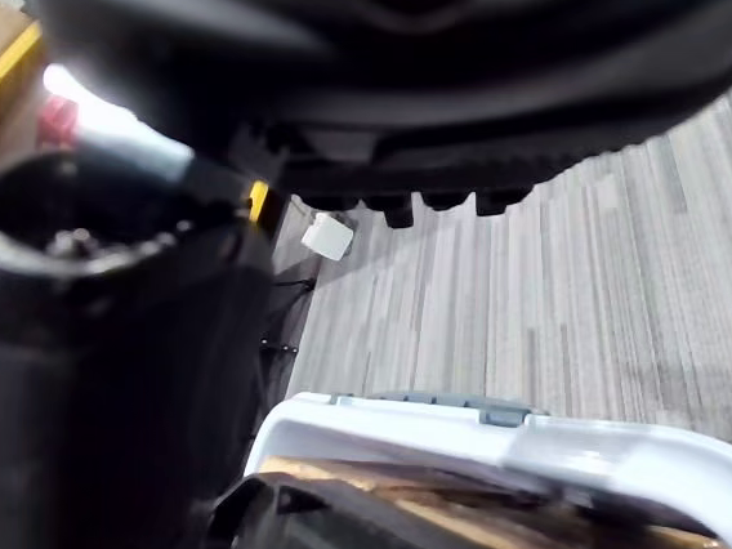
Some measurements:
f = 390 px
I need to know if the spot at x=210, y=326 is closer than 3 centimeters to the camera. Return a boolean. false
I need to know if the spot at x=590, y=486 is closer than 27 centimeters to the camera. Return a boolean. true
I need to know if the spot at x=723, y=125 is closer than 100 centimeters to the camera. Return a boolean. true
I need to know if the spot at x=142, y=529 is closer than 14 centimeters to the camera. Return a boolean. true
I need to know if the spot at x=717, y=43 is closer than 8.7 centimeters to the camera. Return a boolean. true
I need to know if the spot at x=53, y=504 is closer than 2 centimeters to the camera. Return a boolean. false
